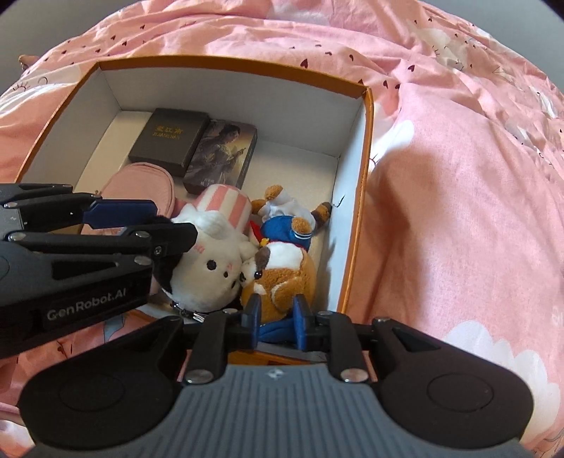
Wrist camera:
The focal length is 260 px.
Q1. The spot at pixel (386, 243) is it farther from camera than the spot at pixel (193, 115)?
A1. No.

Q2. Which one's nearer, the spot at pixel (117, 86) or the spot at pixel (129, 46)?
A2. The spot at pixel (117, 86).

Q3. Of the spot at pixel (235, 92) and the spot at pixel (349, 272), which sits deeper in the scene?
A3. The spot at pixel (235, 92).

